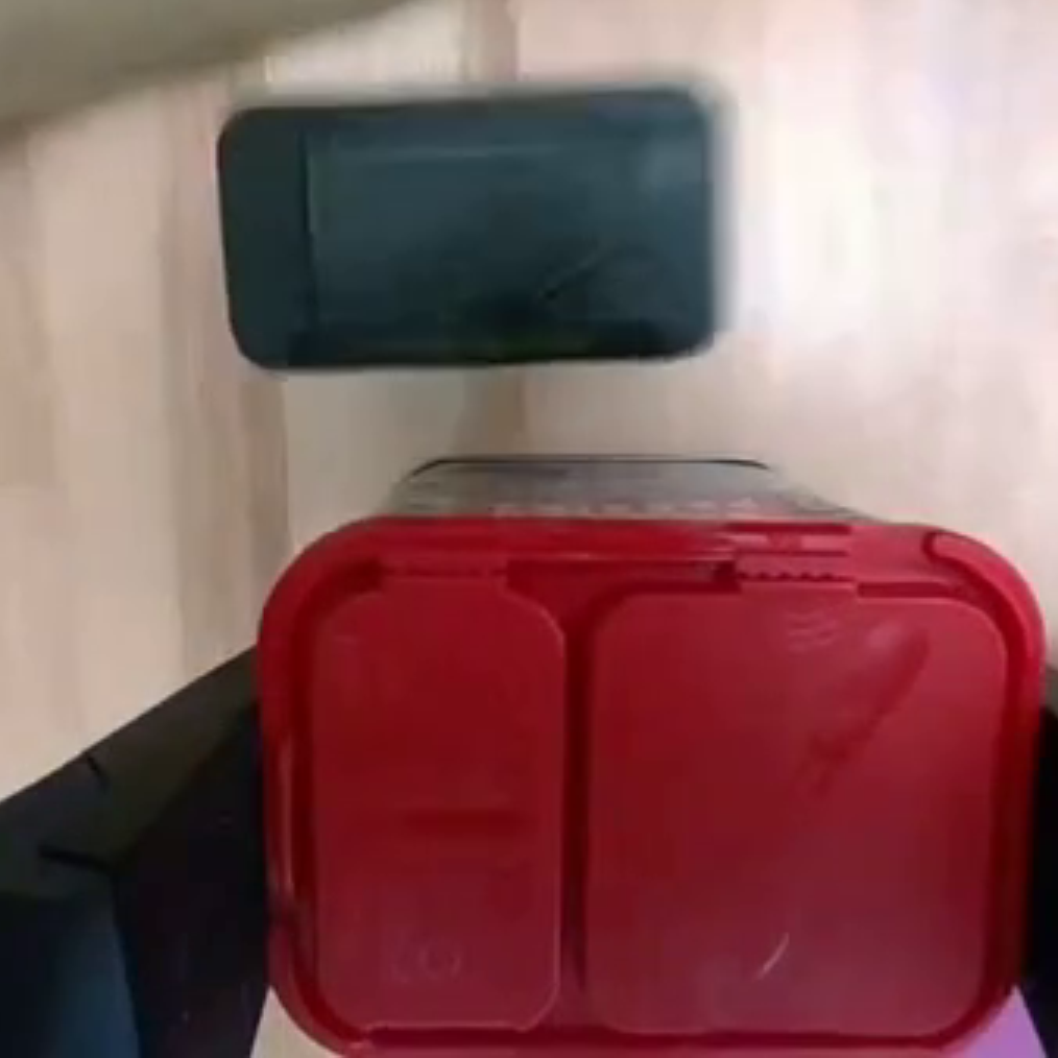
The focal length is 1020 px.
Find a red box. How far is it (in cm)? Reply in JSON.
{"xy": [652, 687], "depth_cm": 7.9}
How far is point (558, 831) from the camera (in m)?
0.080
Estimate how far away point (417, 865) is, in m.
0.080
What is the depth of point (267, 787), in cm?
8.2
